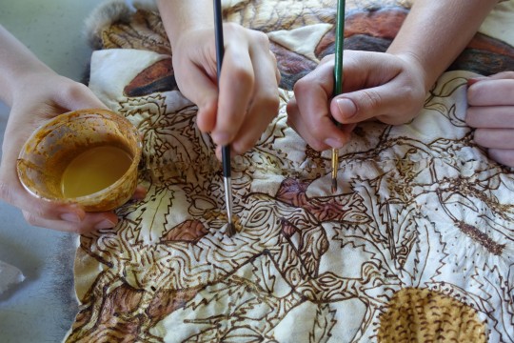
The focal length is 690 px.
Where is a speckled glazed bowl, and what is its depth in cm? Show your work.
Location: (70, 145)
Endpoints: (17, 164), (141, 147)
Size in pixels = sqrt((141 - 17)^2 + (164 - 147)^2) = 125 px
Actual size ≈ 8.3 cm
Depth = focal length * actual size / size in pixels = 690 * 8.3 / 125 = 45.8 cm
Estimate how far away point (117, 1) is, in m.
0.584
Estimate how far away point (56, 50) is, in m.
0.607
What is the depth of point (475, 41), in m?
0.532
